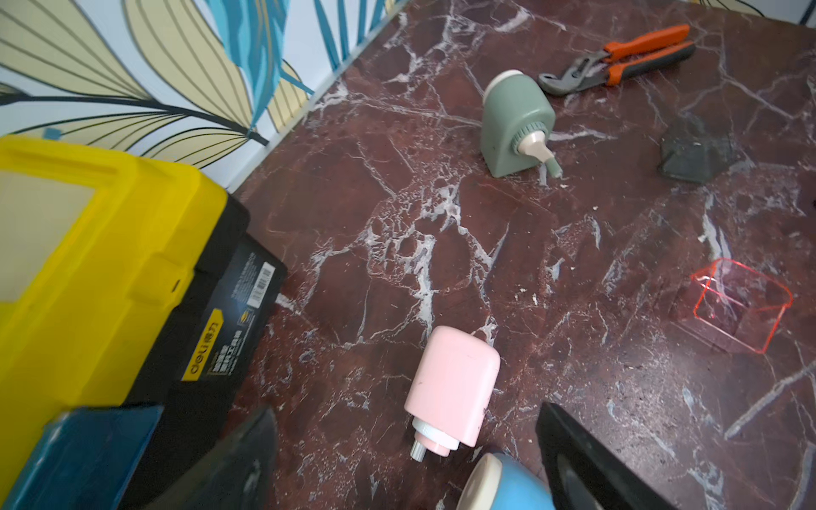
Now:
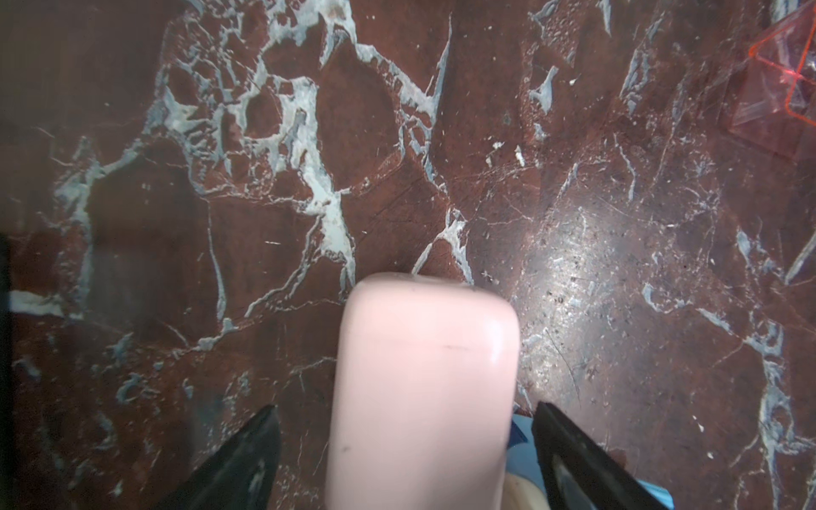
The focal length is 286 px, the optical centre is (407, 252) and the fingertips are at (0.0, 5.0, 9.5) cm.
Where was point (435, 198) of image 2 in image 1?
[482, 308]
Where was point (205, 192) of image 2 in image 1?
[371, 274]
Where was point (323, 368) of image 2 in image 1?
[399, 380]
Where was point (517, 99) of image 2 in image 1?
[538, 269]
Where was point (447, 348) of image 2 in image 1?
[468, 357]
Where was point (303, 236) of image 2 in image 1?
[409, 307]
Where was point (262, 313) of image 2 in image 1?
[378, 339]
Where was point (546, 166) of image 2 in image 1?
[550, 309]
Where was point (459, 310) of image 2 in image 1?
[478, 347]
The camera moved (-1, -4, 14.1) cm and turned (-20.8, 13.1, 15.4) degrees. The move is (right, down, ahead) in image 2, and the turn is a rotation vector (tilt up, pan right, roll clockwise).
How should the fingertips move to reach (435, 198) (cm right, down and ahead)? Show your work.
Same point in image 1: (482, 308)
Lens distortion: small
Without the rotation = (482, 308) rotated by (20.8, -13.1, -15.4) degrees = (413, 191)
Parallax in x = 413 - 435 = -22 px
Pixels from centre = 413 - 407 = 6 px
Depth = (focal length * move right - pixels from centre * move ahead) / parallax = (286 * (-1) - 6 * 14.1) / (-22) = (-286 - 84.6) / (-22) = -370.6 / (-22) = 16.8 cm
Right of the camera: about 1.7 cm
Down from the camera: about -3.0 cm
Offset = (right, down, depth) - fingertips = (1.7, -3.0, 16.8) - (0.0, 5.0, 9.5) = (1.7, -8.0, 7.3) cm
Between the fingers? no
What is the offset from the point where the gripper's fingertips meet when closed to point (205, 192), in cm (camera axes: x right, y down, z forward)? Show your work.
Same point in image 1: (371, 274)
Lens distortion: small
Without the rotation = (371, 274) rotated by (20.8, -13.1, -15.4) degrees = (292, 186)
Parallax in x = 292 - 205 = 87 px
Pixels from centre = 292 - 407 = -115 px
Depth = (focal length * move right - pixels from centre * move ahead) / parallax = (286 * (-1) - (-115) * 14.1) / 87 = (-286 - (-1621.5)) / 87 = 1335.5 / 87 = 15.4 cm
Right of the camera: about -10.9 cm
Down from the camera: about -3.0 cm
Offset = (right, down, depth) - fingertips = (-10.9, -3.0, 15.4) - (0.0, 5.0, 9.5) = (-10.9, -8.0, 5.9) cm
Between the fingers? no
